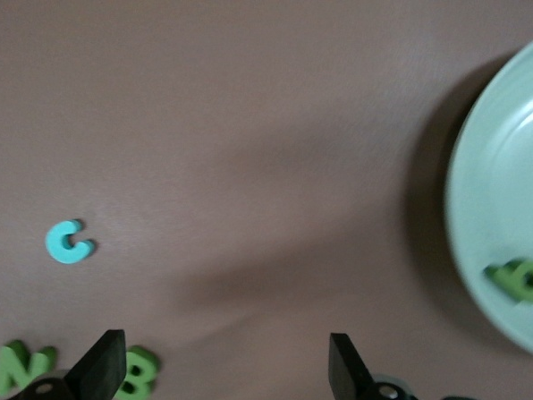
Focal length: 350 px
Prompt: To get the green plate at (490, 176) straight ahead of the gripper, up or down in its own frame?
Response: Move up.

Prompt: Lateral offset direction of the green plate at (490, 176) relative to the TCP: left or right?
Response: Right for the green plate at (490, 176).

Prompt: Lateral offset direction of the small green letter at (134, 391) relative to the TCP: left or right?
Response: Left for the small green letter at (134, 391).

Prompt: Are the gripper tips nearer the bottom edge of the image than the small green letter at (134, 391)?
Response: No.

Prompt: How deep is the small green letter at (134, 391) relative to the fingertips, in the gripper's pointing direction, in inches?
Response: Roughly 1.8 in.

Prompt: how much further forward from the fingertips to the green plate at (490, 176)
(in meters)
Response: Something like 0.050 m.

